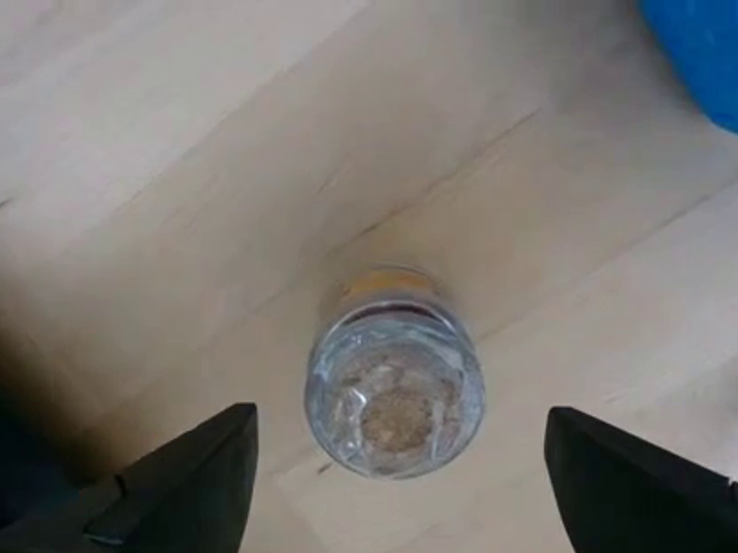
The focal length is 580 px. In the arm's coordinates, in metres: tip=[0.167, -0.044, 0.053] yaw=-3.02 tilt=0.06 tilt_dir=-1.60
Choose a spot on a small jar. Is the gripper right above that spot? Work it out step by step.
Small jar: at (394, 395)
Going straight down, the gripper lands at: (395, 407)
Error right in the image ≈ 0.000 m
Error up in the image ≈ 0.002 m
Image right, in the arm's axes = (cos(yaw), sin(yaw)) = (cos(-3.02), sin(-3.02)) = (-0.993, -0.121)
Image up, in the arm's axes = (-sin(yaw), cos(yaw)) = (0.121, -0.993)
Move = error right × image right + error up × image up = 0.000 × (-0.993, -0.121) + 0.002 × (0.121, -0.993) = (0.000, -0.002) m
Target = tip + move = (0.167, -0.044) + (0.000, -0.002) = (0.167, -0.046) m
Length of the move = √(0.000² + (-0.002)²) = 0.002 m
Lined up (within 0.02 m)? 0.002 < 0.02, so yes
